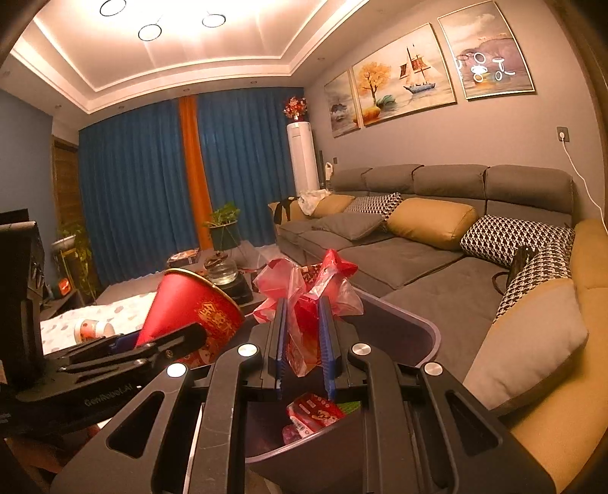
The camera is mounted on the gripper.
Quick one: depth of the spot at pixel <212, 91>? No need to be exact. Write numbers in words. Two hundred sixty-two centimetres
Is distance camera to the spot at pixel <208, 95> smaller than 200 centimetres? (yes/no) No
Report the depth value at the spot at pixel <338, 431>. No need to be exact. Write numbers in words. Thirteen centimetres
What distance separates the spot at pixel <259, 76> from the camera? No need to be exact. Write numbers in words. Two hundred fifty-two centimetres
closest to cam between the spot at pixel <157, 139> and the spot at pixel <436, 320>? The spot at pixel <436, 320>
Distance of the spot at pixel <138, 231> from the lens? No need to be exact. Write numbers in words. Two hundred sixty-two centimetres
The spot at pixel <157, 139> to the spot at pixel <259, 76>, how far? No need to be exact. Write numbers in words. One hundred sixty-two centimetres
